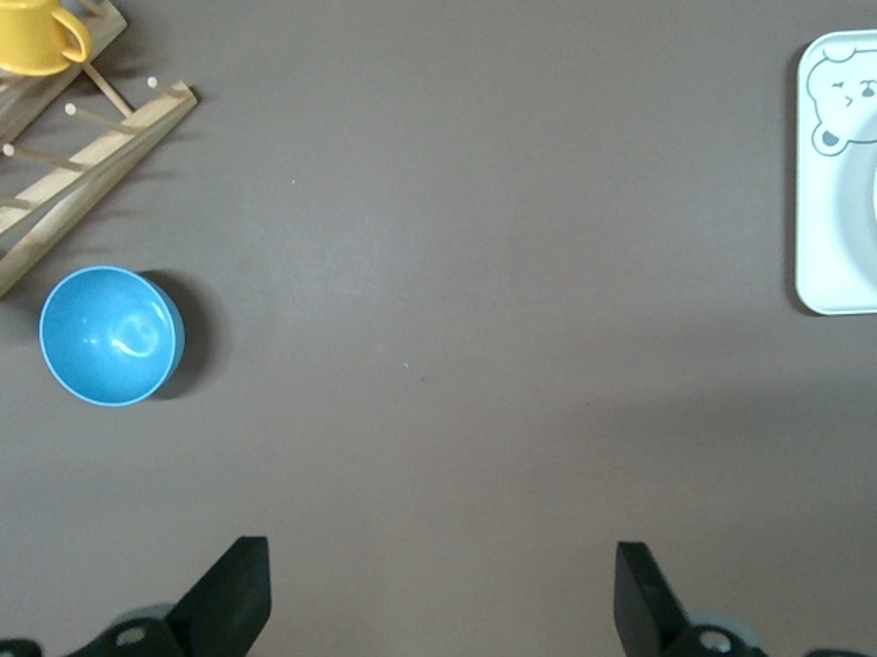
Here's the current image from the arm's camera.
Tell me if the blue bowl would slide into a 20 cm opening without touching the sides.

Yep

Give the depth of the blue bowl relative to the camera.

The depth of the blue bowl is 60.3 cm.

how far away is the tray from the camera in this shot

The estimated depth of the tray from the camera is 56.3 cm.

